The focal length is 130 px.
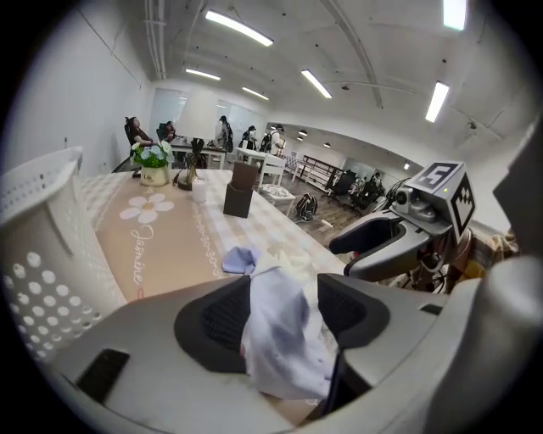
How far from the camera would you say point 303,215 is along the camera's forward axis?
208.4 cm

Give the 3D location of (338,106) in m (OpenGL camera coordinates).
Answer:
(1.895, 3.564, -3.355)

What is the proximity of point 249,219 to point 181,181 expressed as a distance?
352 millimetres

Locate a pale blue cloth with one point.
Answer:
(284,340)

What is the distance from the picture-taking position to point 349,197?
3.59 metres

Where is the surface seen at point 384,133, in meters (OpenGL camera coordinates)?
(3.012, 2.299, -2.761)

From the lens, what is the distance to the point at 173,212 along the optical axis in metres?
0.32

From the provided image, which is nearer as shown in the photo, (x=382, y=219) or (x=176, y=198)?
(x=382, y=219)

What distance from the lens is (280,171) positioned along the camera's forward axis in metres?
1.85

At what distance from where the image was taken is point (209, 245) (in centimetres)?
27.8

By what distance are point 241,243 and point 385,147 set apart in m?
4.51

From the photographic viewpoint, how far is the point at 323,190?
4.29m

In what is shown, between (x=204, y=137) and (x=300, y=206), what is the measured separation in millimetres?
1839

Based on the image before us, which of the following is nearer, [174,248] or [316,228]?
[174,248]

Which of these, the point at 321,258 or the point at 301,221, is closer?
the point at 321,258

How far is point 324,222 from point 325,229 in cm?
18.0

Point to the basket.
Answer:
[42,255]

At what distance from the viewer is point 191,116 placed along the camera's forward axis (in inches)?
12.90

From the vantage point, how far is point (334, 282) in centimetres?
7.1
